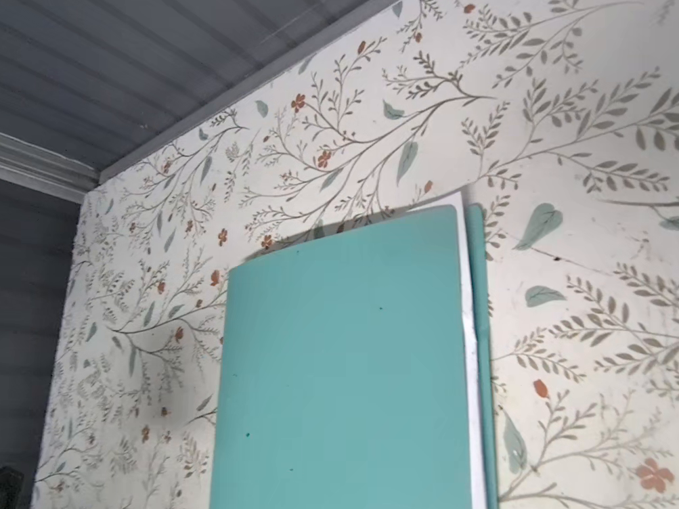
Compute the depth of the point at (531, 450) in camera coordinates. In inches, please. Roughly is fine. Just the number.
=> 9
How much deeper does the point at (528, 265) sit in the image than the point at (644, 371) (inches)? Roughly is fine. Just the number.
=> 2
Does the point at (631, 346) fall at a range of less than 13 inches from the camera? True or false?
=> true
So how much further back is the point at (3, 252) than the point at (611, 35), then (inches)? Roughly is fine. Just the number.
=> 20
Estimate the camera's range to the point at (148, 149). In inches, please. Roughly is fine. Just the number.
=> 27
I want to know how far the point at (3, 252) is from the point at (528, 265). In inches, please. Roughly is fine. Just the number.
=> 30
